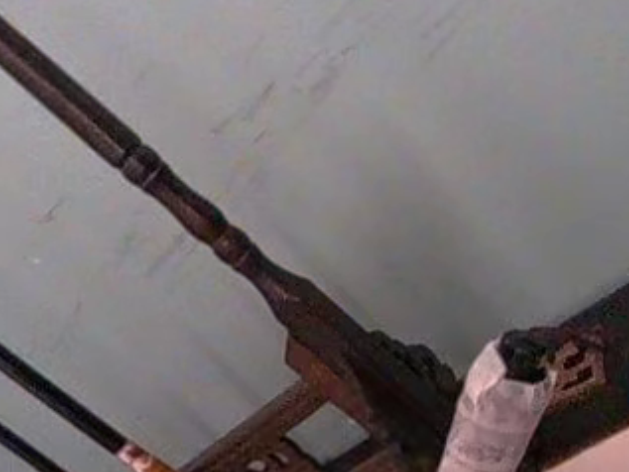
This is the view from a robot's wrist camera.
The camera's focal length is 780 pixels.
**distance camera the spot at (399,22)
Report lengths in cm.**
33.4 cm

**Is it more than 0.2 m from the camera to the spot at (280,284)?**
yes

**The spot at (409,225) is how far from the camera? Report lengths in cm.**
38.4 cm

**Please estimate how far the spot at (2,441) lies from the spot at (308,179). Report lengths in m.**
0.182 m

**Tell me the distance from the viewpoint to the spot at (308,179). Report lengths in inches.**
14.9 in

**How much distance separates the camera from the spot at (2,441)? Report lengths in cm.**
32.0 cm

